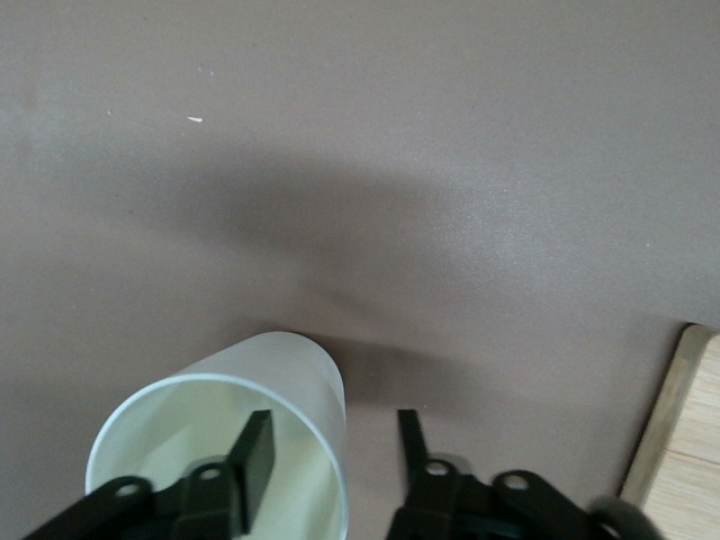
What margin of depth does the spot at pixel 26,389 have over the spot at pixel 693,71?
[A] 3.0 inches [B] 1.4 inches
[B]
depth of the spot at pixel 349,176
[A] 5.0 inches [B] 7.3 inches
[B]
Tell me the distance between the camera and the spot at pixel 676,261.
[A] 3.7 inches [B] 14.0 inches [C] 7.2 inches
[C]
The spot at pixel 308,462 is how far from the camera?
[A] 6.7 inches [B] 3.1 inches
[A]
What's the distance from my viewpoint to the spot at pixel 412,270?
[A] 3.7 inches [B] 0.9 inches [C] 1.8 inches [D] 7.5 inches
[D]
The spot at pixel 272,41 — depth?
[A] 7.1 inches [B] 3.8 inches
[A]
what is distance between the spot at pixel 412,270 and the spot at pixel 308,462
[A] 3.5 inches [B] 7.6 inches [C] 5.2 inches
[A]
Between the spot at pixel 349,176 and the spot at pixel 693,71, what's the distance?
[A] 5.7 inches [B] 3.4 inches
[A]
